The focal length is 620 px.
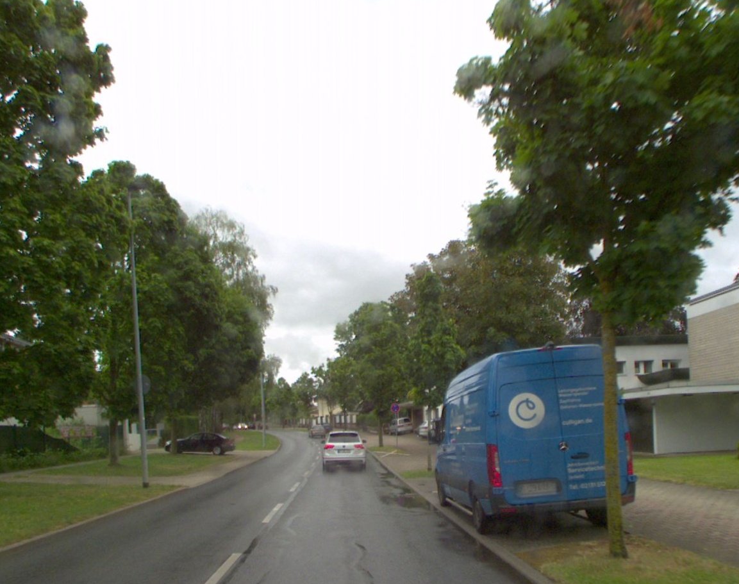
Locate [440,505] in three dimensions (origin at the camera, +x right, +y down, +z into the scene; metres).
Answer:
(1.47, 4.37, 12.50)

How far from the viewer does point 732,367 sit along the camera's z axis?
96.7 feet

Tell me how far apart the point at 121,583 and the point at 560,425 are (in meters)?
5.80

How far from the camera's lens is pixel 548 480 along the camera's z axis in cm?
805

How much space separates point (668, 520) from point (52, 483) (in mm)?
17867

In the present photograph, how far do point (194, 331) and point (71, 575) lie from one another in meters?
20.1

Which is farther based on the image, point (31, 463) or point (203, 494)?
point (31, 463)

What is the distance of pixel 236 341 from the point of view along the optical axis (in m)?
32.8

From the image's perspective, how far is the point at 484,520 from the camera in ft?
28.3

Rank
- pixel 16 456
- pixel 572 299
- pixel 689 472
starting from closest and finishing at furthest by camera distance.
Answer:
pixel 572 299 → pixel 689 472 → pixel 16 456

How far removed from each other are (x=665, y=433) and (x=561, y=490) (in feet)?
62.5

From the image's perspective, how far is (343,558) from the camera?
24.2ft

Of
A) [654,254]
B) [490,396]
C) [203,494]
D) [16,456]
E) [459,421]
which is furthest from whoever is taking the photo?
[16,456]

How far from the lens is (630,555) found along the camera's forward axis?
6.38 m

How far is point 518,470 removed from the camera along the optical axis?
26.7 ft

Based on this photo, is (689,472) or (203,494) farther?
(203,494)

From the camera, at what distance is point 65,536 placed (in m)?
9.26

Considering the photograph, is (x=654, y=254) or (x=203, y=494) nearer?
(x=654, y=254)

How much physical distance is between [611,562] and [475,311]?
27.1 metres

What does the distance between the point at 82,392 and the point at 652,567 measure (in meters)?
14.5

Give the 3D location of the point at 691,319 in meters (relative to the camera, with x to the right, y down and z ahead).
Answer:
(16.19, 1.58, 33.07)

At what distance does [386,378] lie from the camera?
156 feet

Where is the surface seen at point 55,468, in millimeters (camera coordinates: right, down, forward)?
(-13415, 7282, 24732)
